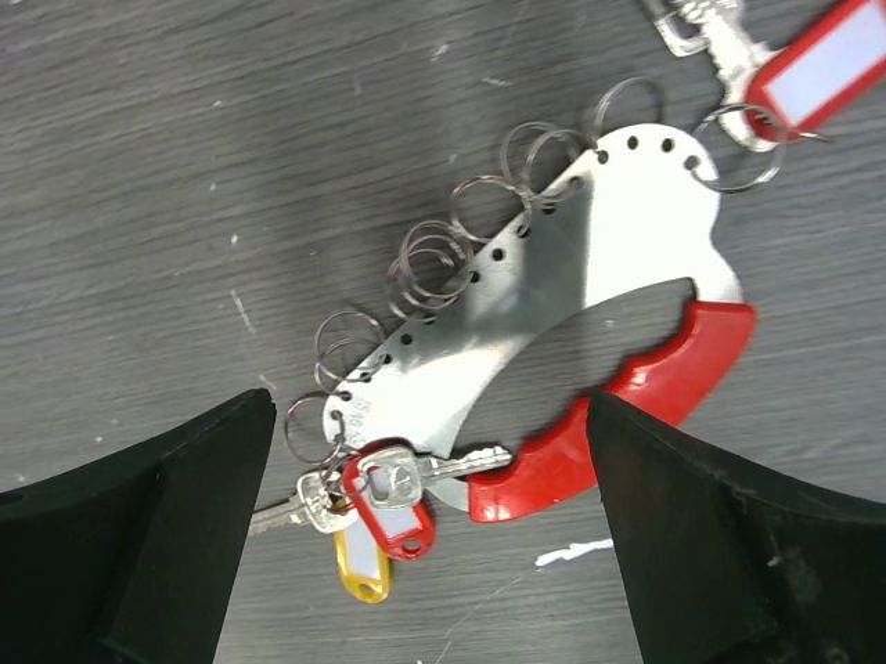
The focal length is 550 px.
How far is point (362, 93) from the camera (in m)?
0.158
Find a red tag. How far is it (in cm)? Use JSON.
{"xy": [838, 58], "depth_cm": 13.8}
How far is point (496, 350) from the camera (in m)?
0.179
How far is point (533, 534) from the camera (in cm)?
20.5
